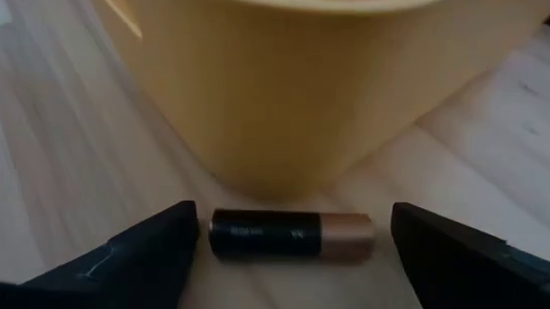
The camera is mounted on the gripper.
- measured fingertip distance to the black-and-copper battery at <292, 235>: 0.01 meters
